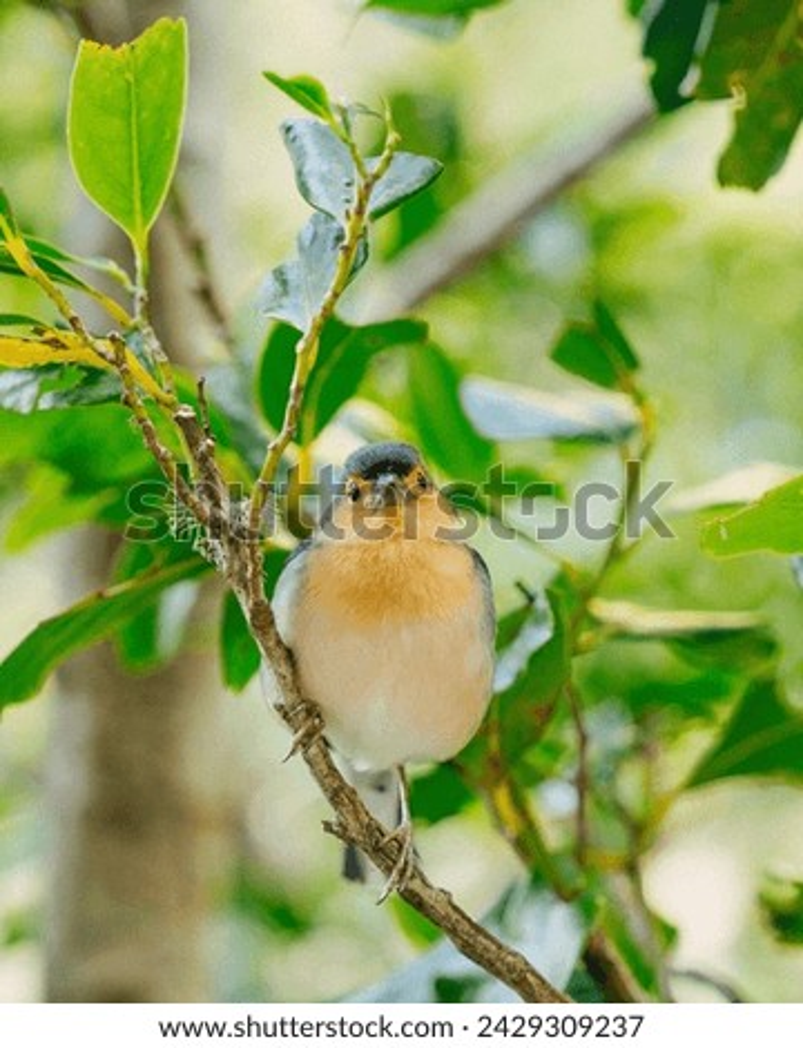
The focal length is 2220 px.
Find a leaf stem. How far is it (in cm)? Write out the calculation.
Position in the image: (315, 331)
Edge pixels: (253, 536), (391, 130)
Span in pixels = sqrt((391 - 253)^2 + (536 - 130)^2) = 429 px
Physical span: about 10.0 cm
Depth = focal length * physical span / span in pixels = 2220 * 10.0 / 429 = 51.7 cm
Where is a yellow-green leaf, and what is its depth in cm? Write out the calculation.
Position in the image: (130, 123)
Edge pixels: (139, 255), (146, 30)
Span in pixels = sqrt((146 - 139)^2 + (255 - 30)^2) = 225 px
Physical span: about 5.8 cm
Depth = focal length * physical span / span in pixels = 2220 * 5.8 / 225 = 57.2 cm
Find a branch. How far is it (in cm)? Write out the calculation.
Position in the image: (366, 826)
Edge pixels: (233, 563), (523, 1000)
Span in pixels = sqrt((523 - 233)^2 + (1000 - 563)^2) = 524 px
Physical span: about 13.6 cm
Depth = focal length * physical span / span in pixels = 2220 * 13.6 / 524 = 57.6 cm
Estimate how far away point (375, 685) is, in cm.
65.6
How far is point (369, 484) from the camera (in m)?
0.698
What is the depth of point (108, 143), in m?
0.575
